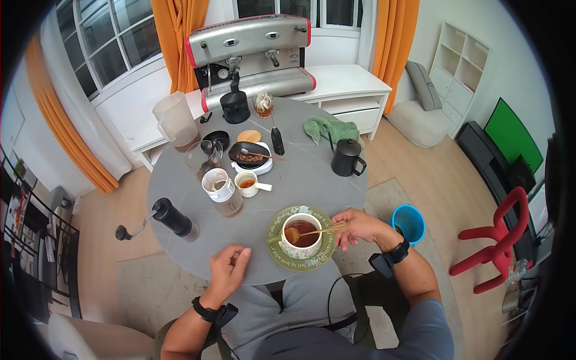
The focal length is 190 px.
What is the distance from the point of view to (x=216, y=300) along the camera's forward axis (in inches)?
12.28

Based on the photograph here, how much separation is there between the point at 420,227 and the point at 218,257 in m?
1.013

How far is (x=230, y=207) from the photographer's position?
1.470 ft

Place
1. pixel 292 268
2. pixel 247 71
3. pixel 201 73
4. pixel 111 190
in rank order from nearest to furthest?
1. pixel 292 268
2. pixel 201 73
3. pixel 247 71
4. pixel 111 190

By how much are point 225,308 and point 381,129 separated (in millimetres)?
1813

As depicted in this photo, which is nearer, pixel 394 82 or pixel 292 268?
pixel 292 268

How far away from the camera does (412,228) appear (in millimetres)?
781

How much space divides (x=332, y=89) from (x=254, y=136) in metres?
0.673

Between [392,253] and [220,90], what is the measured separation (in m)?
0.963

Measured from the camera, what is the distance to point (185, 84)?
1.044 metres

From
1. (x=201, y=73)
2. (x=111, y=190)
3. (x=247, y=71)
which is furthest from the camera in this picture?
(x=111, y=190)

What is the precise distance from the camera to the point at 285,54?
2.925 feet

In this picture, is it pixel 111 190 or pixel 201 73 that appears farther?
pixel 111 190

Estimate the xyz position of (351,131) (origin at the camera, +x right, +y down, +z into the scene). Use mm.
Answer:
(268, -177, 620)

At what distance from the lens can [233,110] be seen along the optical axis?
68.6 cm

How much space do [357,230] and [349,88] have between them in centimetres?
97.7

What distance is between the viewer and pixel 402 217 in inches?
33.08

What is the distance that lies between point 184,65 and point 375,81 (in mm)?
1332

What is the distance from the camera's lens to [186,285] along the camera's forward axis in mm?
897

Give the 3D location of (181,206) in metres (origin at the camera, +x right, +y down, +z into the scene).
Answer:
(-0.297, 0.082, 0.510)

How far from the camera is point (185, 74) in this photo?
3.147ft

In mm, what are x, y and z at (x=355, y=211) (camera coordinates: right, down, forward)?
(174, 71, 382)
